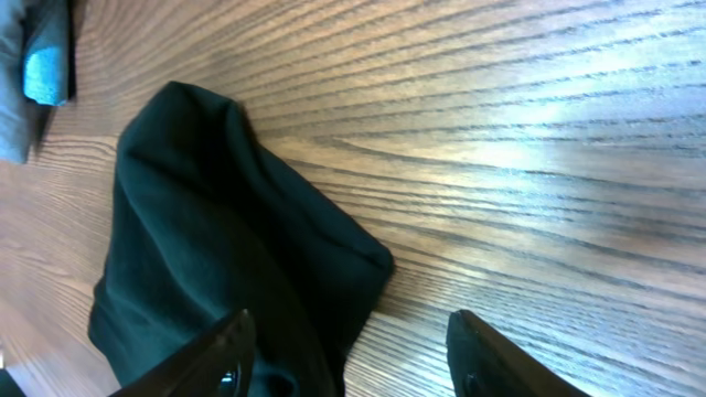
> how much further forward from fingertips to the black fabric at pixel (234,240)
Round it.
Roughly 8 cm
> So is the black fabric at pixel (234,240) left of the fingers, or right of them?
Left
